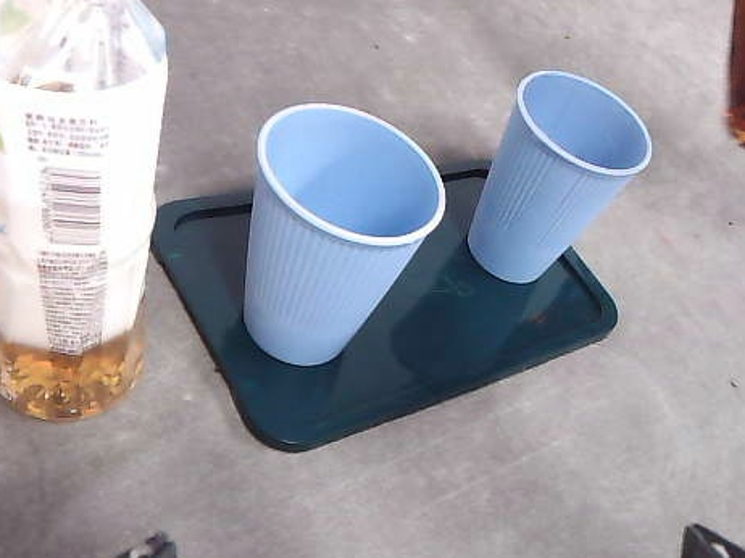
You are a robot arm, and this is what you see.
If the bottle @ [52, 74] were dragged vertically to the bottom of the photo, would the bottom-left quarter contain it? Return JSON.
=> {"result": "yes"}
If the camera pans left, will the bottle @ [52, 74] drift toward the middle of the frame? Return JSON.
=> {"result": "yes"}
